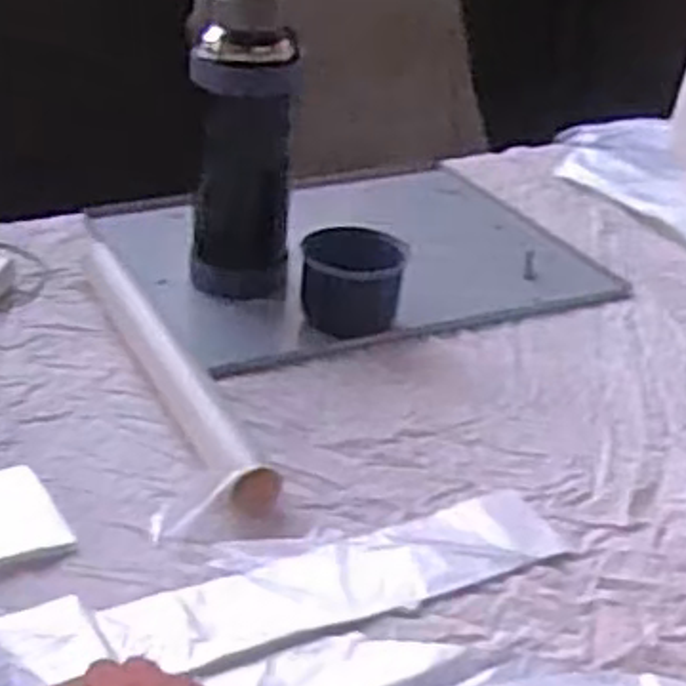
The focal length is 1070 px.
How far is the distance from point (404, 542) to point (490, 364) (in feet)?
0.820

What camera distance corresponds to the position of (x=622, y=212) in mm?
1158

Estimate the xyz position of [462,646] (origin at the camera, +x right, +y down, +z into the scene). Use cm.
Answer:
(6.7, 17.6, 62.9)

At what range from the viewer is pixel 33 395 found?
0.809m

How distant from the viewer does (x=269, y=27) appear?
0.896m

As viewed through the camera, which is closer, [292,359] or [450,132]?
[292,359]

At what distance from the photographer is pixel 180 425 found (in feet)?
2.539

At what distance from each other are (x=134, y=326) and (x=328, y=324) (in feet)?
0.552

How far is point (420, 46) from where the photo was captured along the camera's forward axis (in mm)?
1686

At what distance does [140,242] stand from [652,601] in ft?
1.913

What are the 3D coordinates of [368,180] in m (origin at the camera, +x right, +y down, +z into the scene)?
(0.026, -0.185, 1.247)

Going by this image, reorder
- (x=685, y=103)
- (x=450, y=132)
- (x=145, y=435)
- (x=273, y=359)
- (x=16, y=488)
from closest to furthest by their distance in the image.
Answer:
(x=16, y=488)
(x=145, y=435)
(x=273, y=359)
(x=685, y=103)
(x=450, y=132)

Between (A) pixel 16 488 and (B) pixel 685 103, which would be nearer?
(A) pixel 16 488

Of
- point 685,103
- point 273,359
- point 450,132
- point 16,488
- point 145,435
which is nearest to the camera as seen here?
point 16,488

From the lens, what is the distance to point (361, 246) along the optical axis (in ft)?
3.005

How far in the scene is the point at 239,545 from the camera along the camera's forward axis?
2.232 ft

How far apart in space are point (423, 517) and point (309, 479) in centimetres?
8.1

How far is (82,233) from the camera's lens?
1047 millimetres

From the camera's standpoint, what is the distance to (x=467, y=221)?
1.140 metres

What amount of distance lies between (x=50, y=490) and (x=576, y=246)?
610 mm

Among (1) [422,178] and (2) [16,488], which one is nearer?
(2) [16,488]

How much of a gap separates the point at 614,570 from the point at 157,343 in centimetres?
37.0

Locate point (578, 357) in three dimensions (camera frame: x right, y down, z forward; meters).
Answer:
(0.191, 0.013, 0.927)
